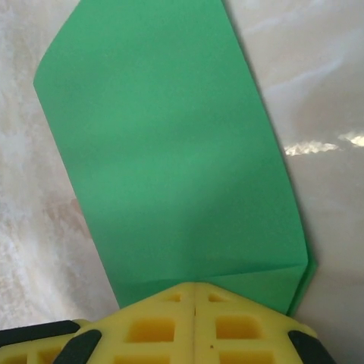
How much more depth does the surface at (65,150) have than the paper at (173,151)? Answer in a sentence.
With the paper at (173,151) set to zero depth, the surface at (65,150) sits at 0.049 m.
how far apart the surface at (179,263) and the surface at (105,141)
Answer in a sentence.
A straight line from the surface at (179,263) to the surface at (105,141) would be 0.054 m long.
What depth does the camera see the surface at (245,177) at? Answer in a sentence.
Along the camera's viewing axis, the surface at (245,177) is 0.074 m out.
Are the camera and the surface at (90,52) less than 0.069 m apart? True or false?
false
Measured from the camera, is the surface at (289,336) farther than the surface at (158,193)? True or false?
false
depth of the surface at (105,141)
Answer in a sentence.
The distance between the lens and the surface at (105,141) is 0.115 m.
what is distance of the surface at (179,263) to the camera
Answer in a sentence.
The camera's distance to the surface at (179,263) comes out to 0.097 m.
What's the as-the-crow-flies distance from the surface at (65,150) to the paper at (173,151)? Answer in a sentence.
Going straight from the surface at (65,150) to the paper at (173,151) covers 0.070 m.
